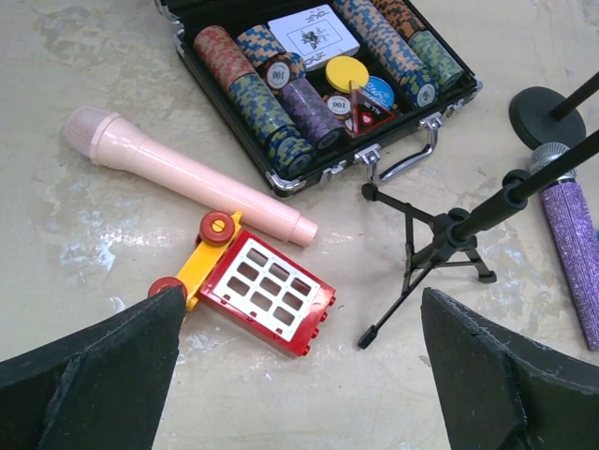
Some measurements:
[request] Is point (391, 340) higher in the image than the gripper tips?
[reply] No.
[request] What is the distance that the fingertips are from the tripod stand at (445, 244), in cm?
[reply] Estimated at 20.2 cm.
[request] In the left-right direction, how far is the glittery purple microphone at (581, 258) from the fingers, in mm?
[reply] My estimate is 286 mm right.
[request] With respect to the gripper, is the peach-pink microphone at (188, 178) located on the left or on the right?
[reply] Left, judging by the image.
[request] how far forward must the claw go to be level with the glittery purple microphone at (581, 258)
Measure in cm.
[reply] The glittery purple microphone at (581, 258) is 18.1 cm ahead.
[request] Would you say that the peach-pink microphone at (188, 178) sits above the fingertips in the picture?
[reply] Yes.
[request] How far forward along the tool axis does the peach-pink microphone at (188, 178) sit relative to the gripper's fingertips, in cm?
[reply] 18.8 cm.
